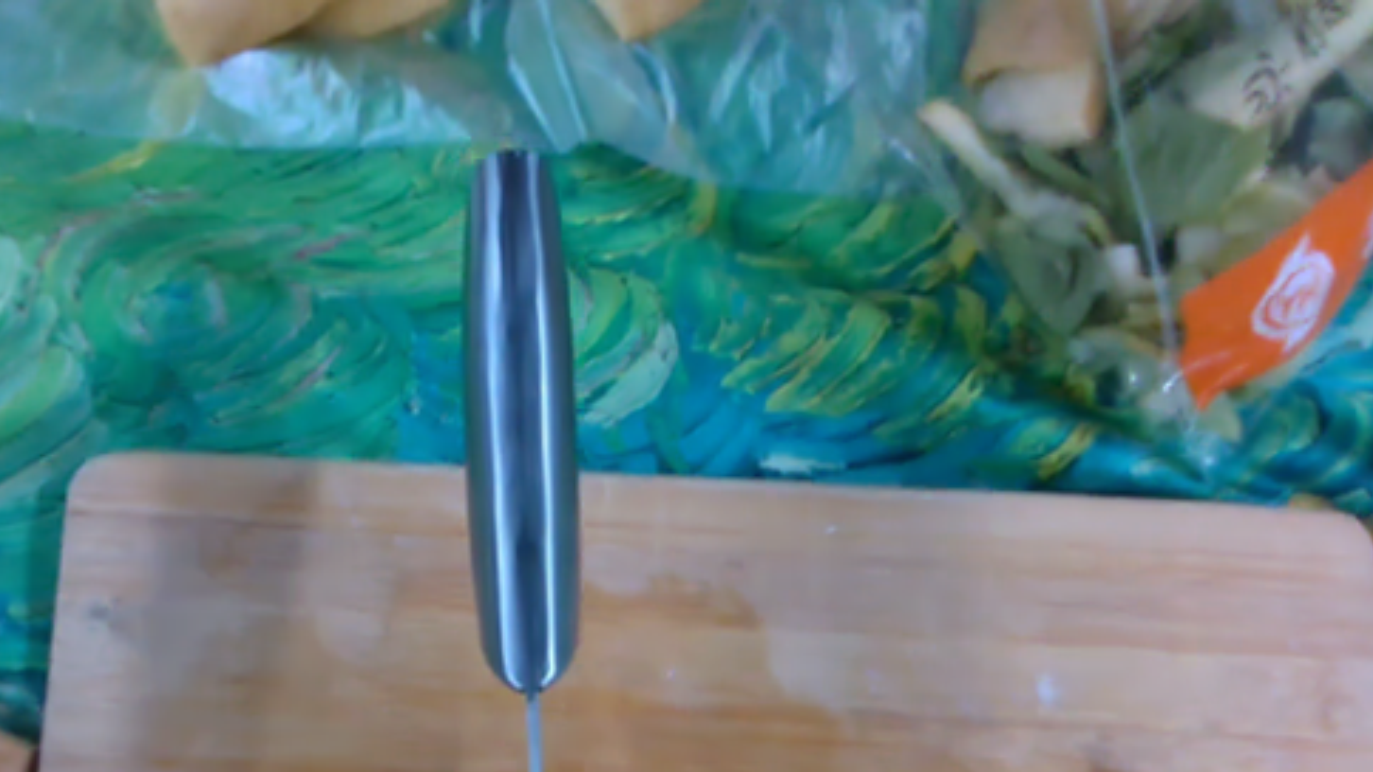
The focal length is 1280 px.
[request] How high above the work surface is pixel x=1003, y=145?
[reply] roughly 0.7 inches
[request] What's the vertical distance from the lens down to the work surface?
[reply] roughly 13.0 inches
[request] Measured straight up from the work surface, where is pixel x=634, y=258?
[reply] roughly 0.0 inches
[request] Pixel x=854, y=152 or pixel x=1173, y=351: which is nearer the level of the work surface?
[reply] pixel x=854, y=152
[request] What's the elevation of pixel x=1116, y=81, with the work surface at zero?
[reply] roughly 1.2 inches
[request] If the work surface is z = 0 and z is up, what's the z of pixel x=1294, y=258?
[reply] roughly 1.9 inches
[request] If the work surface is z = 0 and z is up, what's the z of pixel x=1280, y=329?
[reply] roughly 1.5 inches
